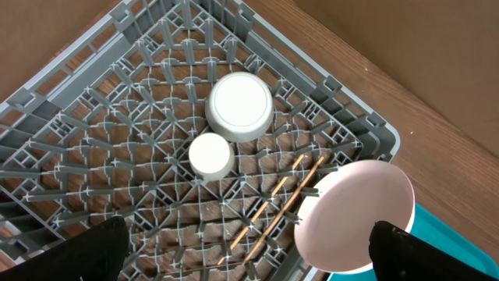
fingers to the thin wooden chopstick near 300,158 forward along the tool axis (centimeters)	33.8
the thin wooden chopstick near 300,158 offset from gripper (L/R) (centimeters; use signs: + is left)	-9.4
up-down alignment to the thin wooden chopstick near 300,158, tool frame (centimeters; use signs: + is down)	16.5
